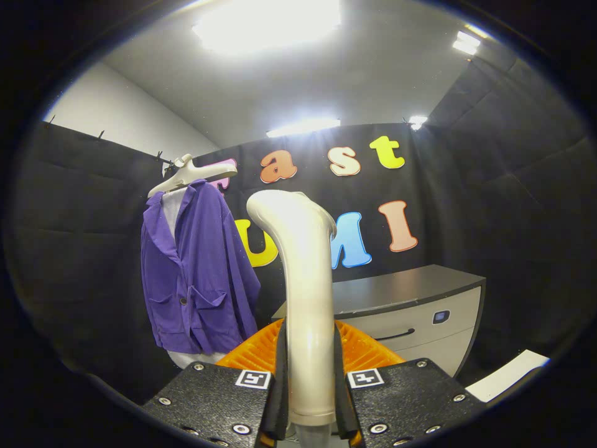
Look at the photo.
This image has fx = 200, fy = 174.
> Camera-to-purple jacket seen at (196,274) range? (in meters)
0.474
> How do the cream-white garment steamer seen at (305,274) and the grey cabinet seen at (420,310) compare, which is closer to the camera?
cream-white garment steamer
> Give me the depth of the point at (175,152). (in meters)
2.143
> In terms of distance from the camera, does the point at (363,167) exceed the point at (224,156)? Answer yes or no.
no
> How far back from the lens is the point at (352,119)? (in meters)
2.825
